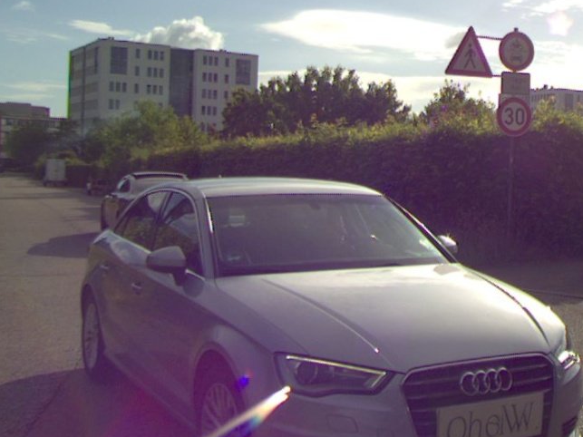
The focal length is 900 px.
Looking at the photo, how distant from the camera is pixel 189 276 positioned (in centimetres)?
464

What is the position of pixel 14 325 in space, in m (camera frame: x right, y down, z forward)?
(-2.51, 0.93, 8.74)

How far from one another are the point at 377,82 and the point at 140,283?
1001 inches

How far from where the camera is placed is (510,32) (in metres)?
13.4

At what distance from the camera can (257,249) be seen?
21.2 feet

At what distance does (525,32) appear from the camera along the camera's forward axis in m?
13.5

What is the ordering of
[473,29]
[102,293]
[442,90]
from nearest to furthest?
[102,293] < [473,29] < [442,90]

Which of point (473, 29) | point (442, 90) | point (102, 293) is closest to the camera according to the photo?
point (102, 293)

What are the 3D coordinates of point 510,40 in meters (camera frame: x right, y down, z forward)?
(3.36, -2.63, 13.39)

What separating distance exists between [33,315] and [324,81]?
21.4 m

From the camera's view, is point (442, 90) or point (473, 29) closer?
point (473, 29)

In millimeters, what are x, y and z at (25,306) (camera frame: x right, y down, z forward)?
(-2724, 868, 9834)

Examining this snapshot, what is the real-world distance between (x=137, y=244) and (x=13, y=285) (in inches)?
256

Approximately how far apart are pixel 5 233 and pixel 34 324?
13.3 m

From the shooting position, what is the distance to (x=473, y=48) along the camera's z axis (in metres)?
13.3

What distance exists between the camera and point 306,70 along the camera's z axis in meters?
30.4

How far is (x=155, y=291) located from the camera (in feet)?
17.1

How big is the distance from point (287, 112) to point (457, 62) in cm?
1886

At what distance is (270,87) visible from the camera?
34830mm

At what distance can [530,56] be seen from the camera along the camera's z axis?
13460mm

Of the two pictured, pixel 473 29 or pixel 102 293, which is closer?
pixel 102 293

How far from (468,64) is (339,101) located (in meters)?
16.4
